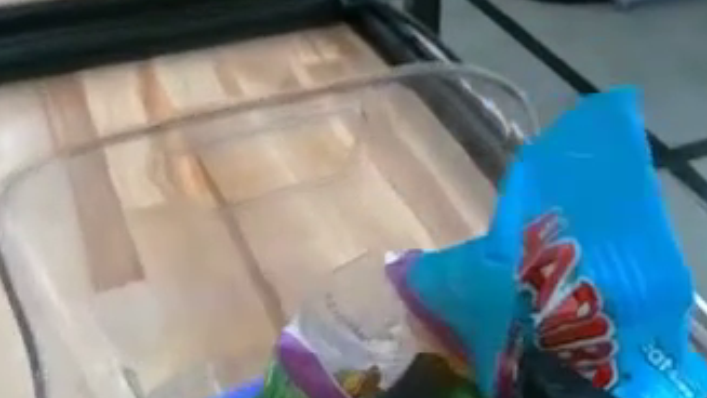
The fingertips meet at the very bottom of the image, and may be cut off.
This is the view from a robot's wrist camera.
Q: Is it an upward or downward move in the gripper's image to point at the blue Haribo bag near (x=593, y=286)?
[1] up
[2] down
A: [1]
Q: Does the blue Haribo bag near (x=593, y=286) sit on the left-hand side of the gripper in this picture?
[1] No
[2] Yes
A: [1]
